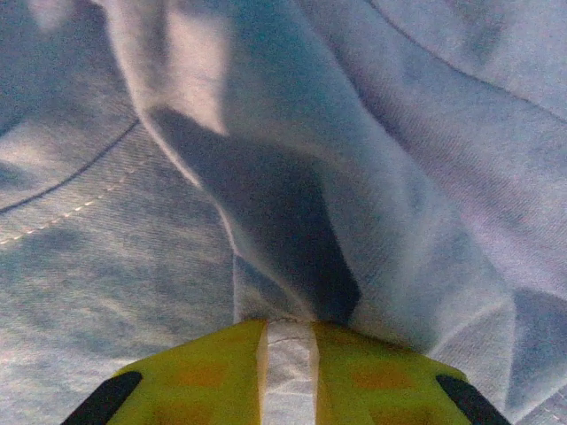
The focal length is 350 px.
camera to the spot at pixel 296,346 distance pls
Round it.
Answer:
Approximately 0.10 m.
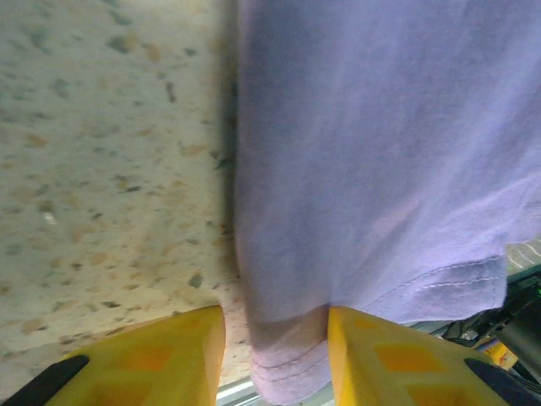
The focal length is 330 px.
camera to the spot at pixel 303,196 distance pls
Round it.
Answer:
Approximately 0.07 m.
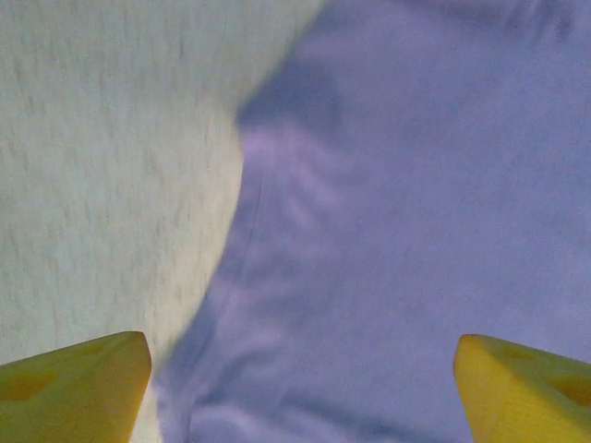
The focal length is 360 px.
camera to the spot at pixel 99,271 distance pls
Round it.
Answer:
Approximately 0.23 m.
